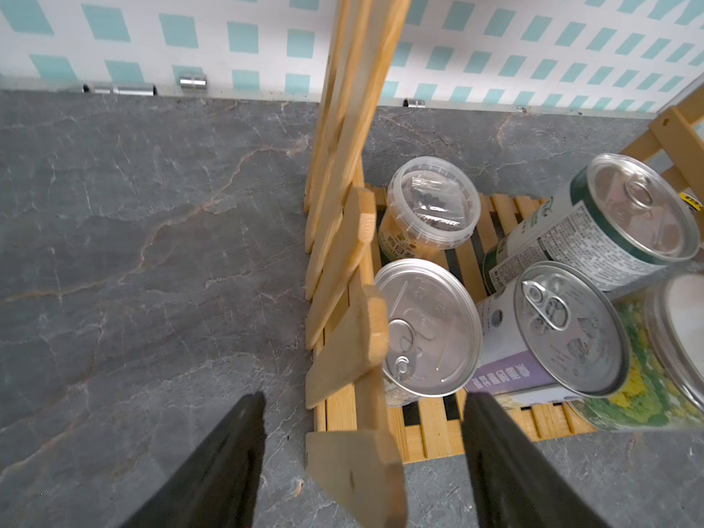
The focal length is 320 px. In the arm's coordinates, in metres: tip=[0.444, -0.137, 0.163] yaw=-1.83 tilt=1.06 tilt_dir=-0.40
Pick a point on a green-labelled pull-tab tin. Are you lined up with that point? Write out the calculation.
Green-labelled pull-tab tin: at (642, 208)
Spot straight below the gripper: (308, 436)
Gap right in the picture ≈ 0.185 m
Gap up in the picture ≈ 0.111 m
Picture right, in the arm's axes = (cos(yaw), sin(yaw)) = (cos(-1.83), sin(-1.83)) = (-0.256, -0.967)
Picture up, in the arm's axes = (-sin(yaw), cos(yaw)) = (0.967, -0.256)
Move = gap right × picture right + gap up × picture up = 0.185 × (-0.256, -0.967) + 0.111 × (0.967, -0.256) = (0.060, -0.207) m
Target = tip + move = (0.444, -0.137) + (0.060, -0.207) = (0.504, -0.344) m
Distance to move = √(0.060² + (-0.207)²) = 0.216 m
Lined up (within 0.02 m)? 0.216 ≥ 0.02, so no
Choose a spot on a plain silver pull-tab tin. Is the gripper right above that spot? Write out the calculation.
Plain silver pull-tab tin: at (431, 326)
Spot straight below the gripper: (308, 436)
Gap right in the picture ≈ 0.058 m
Gap up in the picture ≈ 0.049 m
Picture right, in the arm's axes = (cos(yaw), sin(yaw)) = (cos(-1.83), sin(-1.83)) = (-0.256, -0.967)
Picture up, in the arm's axes = (-sin(yaw), cos(yaw)) = (0.967, -0.256)
Move = gap right × picture right + gap up × picture up = 0.058 × (-0.256, -0.967) + 0.049 × (0.967, -0.256) = (0.033, -0.069) m
Target = tip + move = (0.444, -0.137) + (0.033, -0.069) = (0.477, -0.206) m
Distance to move = √(0.033² + (-0.069)²) = 0.076 m
Lined up (within 0.02 m)? 0.076 ≥ 0.02, so no
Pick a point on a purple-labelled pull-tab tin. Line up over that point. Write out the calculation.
Purple-labelled pull-tab tin: at (575, 326)
Spot straight below the gripper: (308, 436)
Gap right in the picture ≈ 0.144 m
Gap up in the picture ≈ 0.050 m
Picture right, in the arm's axes = (cos(yaw), sin(yaw)) = (cos(-1.83), sin(-1.83)) = (-0.256, -0.967)
Picture up, in the arm's axes = (-sin(yaw), cos(yaw)) = (0.967, -0.256)
Move = gap right × picture right + gap up × picture up = 0.144 × (-0.256, -0.967) + 0.050 × (0.967, -0.256) = (0.011, -0.152) m
Target = tip + move = (0.444, -0.137) + (0.011, -0.152) = (0.455, -0.289) m
Distance to move = √(0.011² + (-0.152)²) = 0.152 m
Lined up before moving (within 0.02 m)? 0.152 ≥ 0.02, so no
